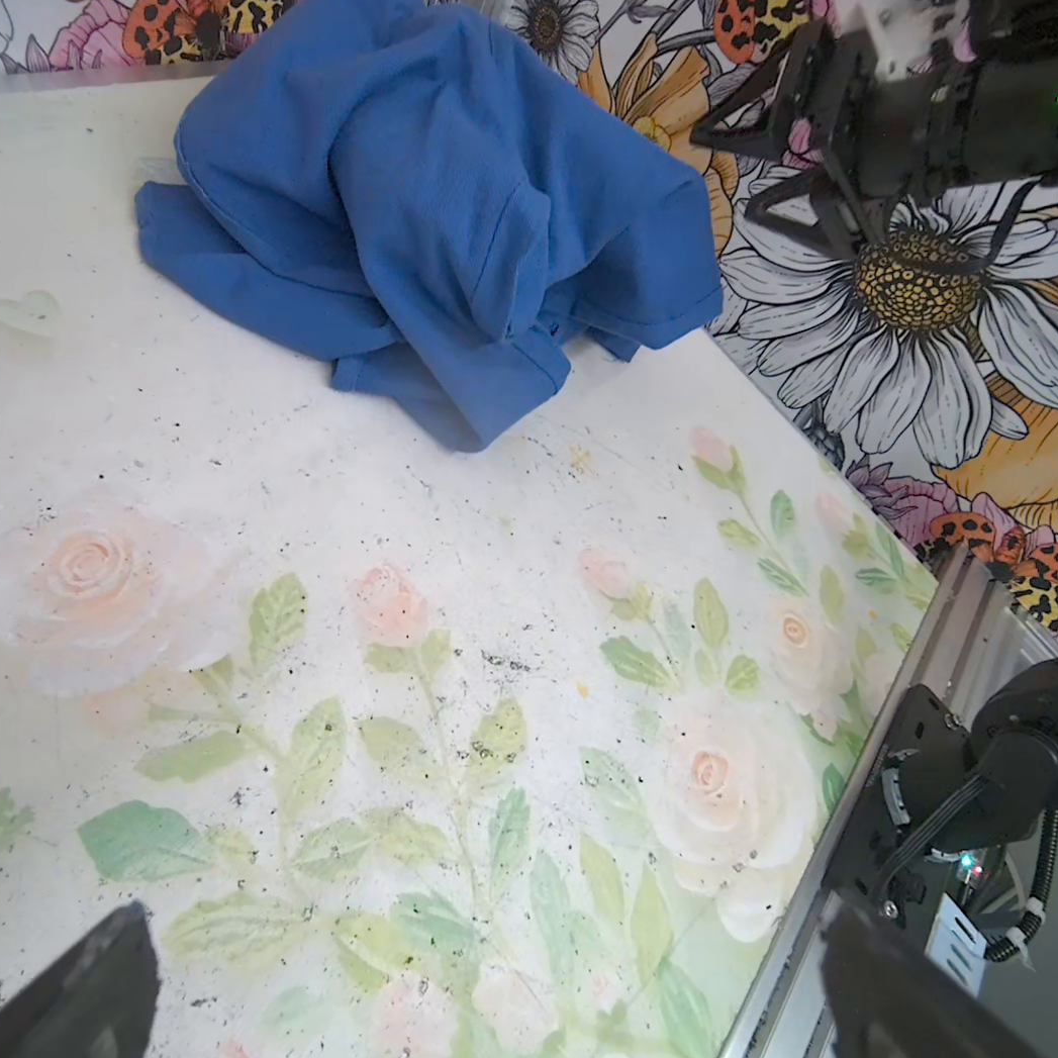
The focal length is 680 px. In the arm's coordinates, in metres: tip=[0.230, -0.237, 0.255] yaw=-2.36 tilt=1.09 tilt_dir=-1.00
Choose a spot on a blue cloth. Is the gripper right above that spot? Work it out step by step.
Blue cloth: at (420, 213)
Going straight down, the gripper lands at: (272, 1015)
Offset right in the picture ≈ 0.013 m
Offset up in the picture ≈ 0.385 m
Picture right, in the arm's axes = (cos(yaw), sin(yaw)) = (cos(-2.36), sin(-2.36)) = (-0.710, -0.704)
Picture up, in the arm's axes = (-sin(yaw), cos(yaw)) = (0.704, -0.710)
Move = offset right * picture right + offset up * picture up = 0.013 * (-0.710, -0.704) + 0.385 * (0.704, -0.710) = (0.262, -0.283) m
Goal = tip + move = (0.230, -0.237) + (0.262, -0.283) = (0.492, -0.520) m
Length of the move = sqrt(0.262^2 + (-0.283)^2) = 0.386 m
Lined up (within 0.02 m)? 0.386 >= 0.02, so no
